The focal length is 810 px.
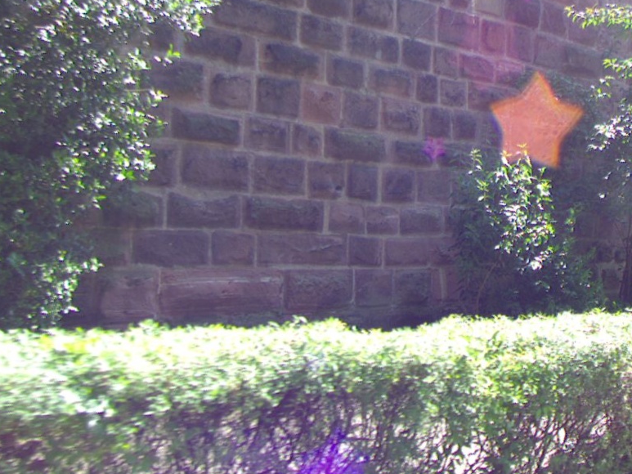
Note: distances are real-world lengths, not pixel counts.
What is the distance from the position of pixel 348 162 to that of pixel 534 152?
9.13 ft

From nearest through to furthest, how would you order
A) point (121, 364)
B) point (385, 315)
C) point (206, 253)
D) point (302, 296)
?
point (121, 364)
point (206, 253)
point (302, 296)
point (385, 315)

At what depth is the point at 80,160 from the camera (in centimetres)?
570

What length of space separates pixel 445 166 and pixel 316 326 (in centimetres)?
279

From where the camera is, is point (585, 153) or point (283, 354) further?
point (585, 153)

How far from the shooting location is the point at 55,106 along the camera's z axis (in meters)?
5.54

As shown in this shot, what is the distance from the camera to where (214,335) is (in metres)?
8.31

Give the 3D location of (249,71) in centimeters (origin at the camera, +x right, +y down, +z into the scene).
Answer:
(-68, -167, 858)

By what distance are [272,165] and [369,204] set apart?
145 cm

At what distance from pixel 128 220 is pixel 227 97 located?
1613mm

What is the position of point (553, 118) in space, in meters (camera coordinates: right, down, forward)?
(2.98, -1.42, 10.02)

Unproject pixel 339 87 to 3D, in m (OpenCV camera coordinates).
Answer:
(0.28, -1.64, 9.29)

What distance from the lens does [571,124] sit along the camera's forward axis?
33.3 feet

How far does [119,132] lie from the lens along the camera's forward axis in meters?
6.43

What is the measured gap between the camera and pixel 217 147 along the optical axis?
8.33 meters

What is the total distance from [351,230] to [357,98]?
4.86ft

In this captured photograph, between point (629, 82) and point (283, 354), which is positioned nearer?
point (283, 354)

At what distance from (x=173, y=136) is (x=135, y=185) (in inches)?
66.2

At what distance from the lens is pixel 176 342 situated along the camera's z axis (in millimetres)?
8086

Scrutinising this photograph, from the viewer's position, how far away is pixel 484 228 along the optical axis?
343 inches

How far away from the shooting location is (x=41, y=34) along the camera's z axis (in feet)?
20.0

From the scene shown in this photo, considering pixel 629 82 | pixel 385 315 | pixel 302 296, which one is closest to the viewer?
pixel 302 296
